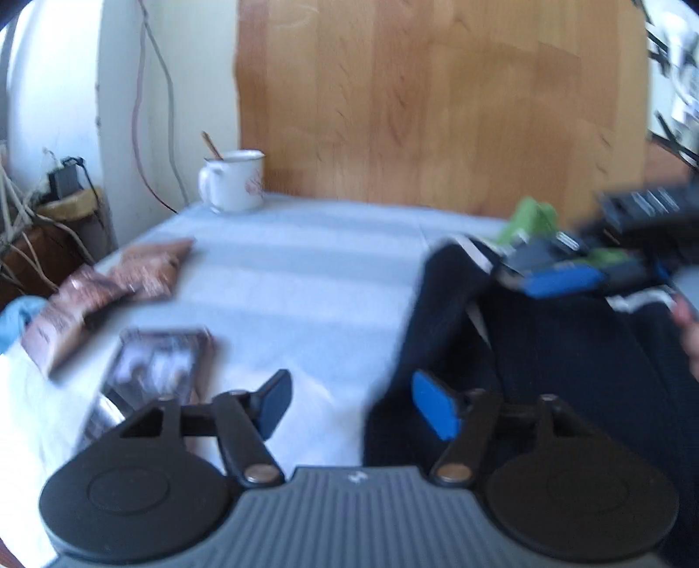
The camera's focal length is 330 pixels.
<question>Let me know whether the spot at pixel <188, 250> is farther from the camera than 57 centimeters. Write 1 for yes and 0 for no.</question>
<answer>0</answer>
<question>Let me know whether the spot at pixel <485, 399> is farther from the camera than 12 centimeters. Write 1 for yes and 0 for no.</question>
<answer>0</answer>
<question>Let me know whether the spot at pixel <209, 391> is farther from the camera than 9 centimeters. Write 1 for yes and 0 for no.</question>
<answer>1</answer>
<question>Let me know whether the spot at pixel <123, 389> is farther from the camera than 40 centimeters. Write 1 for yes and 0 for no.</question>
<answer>0</answer>
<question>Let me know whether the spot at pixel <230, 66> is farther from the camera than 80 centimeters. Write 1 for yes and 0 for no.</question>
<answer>0</answer>
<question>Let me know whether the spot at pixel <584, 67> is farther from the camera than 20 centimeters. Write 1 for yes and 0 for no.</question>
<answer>1</answer>
